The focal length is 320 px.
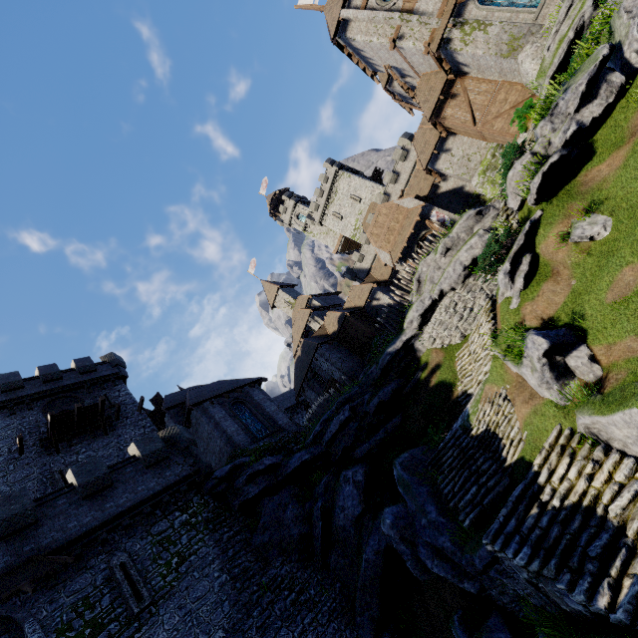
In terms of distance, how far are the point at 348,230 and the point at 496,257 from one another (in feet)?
146

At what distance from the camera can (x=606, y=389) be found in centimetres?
833

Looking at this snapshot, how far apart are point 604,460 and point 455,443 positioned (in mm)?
6343

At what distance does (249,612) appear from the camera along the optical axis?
14.3 meters

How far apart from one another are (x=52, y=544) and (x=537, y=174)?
81.2 ft

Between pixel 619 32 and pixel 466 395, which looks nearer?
pixel 619 32

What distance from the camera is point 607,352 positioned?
8.88 meters

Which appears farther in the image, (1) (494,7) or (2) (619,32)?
(1) (494,7)

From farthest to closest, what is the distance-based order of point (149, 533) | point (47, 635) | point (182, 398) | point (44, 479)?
point (182, 398) > point (44, 479) > point (149, 533) > point (47, 635)

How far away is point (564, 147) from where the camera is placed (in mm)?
11883

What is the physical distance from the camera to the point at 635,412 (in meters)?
6.63

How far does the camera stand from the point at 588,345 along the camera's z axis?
9.48 m

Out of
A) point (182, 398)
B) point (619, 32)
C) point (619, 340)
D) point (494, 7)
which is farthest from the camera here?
point (182, 398)

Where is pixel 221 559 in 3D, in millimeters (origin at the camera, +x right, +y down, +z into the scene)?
(-4794, 11875, 15734)

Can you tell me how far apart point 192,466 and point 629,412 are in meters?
19.9

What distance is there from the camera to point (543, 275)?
11938 millimetres

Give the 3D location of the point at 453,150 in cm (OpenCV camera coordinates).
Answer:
(1121, -1413, 2667)

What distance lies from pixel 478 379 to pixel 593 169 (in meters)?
9.48

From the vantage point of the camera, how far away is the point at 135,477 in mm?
17344

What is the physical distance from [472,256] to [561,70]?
1010cm

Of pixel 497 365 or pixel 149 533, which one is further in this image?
pixel 149 533

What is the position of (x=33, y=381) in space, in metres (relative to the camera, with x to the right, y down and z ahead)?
(-23.82, 5.20, 26.61)

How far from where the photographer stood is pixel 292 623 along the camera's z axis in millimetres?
14102
